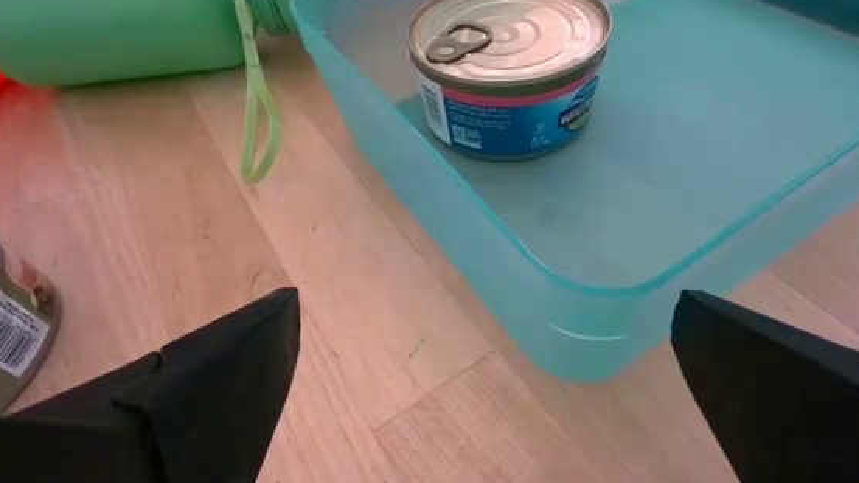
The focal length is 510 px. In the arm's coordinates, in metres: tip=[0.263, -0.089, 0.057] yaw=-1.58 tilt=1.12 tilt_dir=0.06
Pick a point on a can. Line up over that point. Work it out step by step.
Can: pixel (511, 62)
Where the gripper would land: (501, 421)
Error right in the picture: about 0.018 m
Error up in the picture: about 0.121 m
Picture right, in the arm's axes = (cos(yaw), sin(yaw)) = (cos(-1.58), sin(-1.58)) = (-0.009, -1.000)
Picture up, in the arm's axes = (-sin(yaw), cos(yaw)) = (1.000, -0.009)
Move = error right * picture right + error up * picture up = 0.018 * (-0.009, -1.000) + 0.121 * (1.000, -0.009) = (0.121, -0.019) m
Goal = tip + move = (0.263, -0.089) + (0.121, -0.019) = (0.384, -0.108) m
Length of the move = sqrt(0.121^2 + (-0.019)^2) = 0.122 m
Lined up before the move (within 0.02 m)? 0.122 >= 0.02, so no
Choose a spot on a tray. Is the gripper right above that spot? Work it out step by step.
Tray: pixel (682, 222)
Where the gripper would land: (501, 421)
Error right in the picture: about 0.075 m
Error up in the picture: about 0.071 m
Picture right, in the arm's axes = (cos(yaw), sin(yaw)) = (cos(-1.58), sin(-1.58)) = (-0.009, -1.000)
Picture up, in the arm's axes = (-sin(yaw), cos(yaw)) = (1.000, -0.009)
Move = error right * picture right + error up * picture up = 0.075 * (-0.009, -1.000) + 0.071 * (1.000, -0.009) = (0.070, -0.076) m
Goal = tip + move = (0.263, -0.089) + (0.070, -0.076) = (0.333, -0.165) m
Length of the move = sqrt(0.070^2 + (-0.076)^2) = 0.103 m
Lined up (within 0.02 m)? 0.103 >= 0.02, so no
